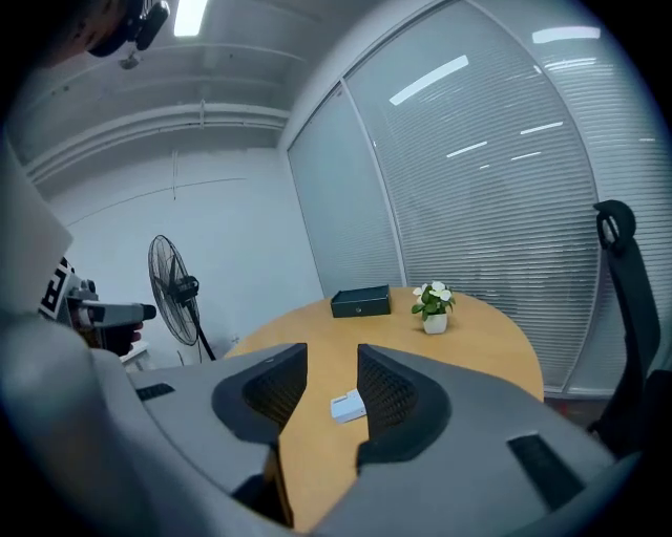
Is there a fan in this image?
Yes.
